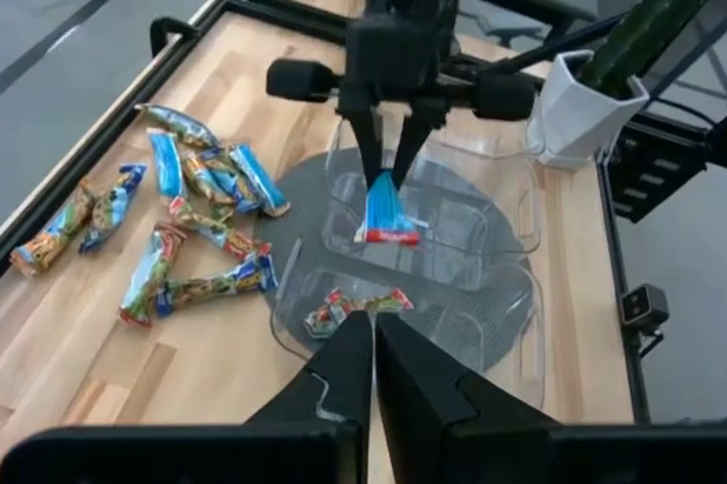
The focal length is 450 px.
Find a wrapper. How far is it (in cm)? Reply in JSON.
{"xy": [32, 257], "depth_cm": 44.6}
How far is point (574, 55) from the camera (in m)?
0.668
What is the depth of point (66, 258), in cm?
46.1
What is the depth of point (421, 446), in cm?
6.9
